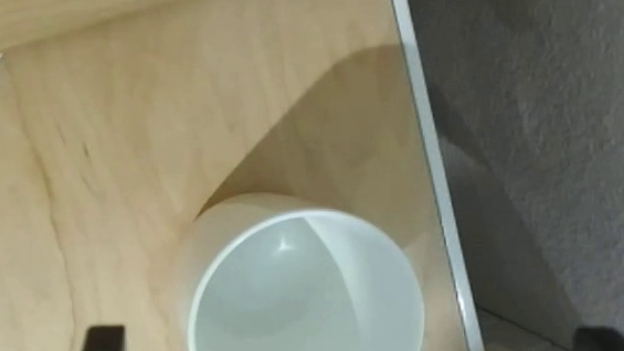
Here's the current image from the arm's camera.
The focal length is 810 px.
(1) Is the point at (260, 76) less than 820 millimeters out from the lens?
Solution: Yes.
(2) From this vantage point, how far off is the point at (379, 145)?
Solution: 41.0 centimeters.
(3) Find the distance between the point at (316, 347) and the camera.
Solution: 37.2 centimeters.
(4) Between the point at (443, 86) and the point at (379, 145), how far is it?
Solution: 30.3 centimeters.
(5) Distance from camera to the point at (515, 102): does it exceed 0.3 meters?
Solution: Yes.
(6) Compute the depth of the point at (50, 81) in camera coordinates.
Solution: 35.7 centimeters.
